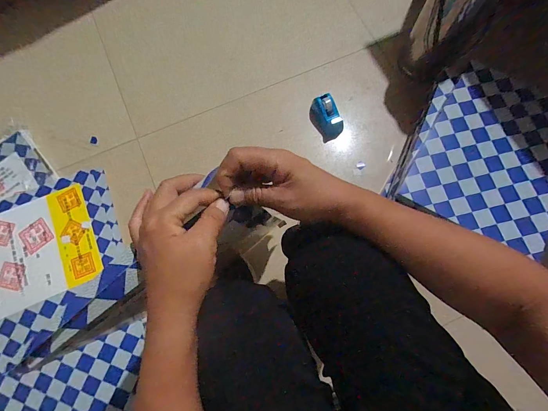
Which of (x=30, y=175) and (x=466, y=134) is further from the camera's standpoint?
(x=30, y=175)

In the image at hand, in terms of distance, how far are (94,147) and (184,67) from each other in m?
0.376

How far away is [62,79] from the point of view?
3.110ft

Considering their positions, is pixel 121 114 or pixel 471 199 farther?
pixel 121 114

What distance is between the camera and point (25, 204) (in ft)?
2.625

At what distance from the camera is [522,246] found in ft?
2.012

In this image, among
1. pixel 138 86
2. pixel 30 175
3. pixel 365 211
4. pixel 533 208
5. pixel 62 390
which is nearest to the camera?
pixel 365 211

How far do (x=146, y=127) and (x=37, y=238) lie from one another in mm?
416

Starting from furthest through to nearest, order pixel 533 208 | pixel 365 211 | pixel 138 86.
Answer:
pixel 138 86 > pixel 533 208 > pixel 365 211

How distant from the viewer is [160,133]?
2.920 feet

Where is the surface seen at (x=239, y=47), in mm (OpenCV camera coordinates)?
(-116, -528, 992)

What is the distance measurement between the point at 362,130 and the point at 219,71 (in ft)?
1.680

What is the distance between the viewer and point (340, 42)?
101.2 cm

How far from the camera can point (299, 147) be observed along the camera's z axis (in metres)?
0.850

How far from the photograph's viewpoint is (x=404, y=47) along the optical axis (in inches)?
35.20

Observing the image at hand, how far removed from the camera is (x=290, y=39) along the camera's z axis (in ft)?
3.296

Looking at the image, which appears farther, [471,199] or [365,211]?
[471,199]

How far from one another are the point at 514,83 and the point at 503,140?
0.159 m

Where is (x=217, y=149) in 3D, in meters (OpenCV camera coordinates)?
(-0.166, -0.166, 0.875)

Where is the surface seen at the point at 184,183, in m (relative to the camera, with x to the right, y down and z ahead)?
(-0.092, -0.023, 0.302)

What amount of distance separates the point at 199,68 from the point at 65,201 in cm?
56.8

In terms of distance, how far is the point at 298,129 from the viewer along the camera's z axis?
2.839 ft

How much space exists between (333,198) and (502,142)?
62.8 centimetres
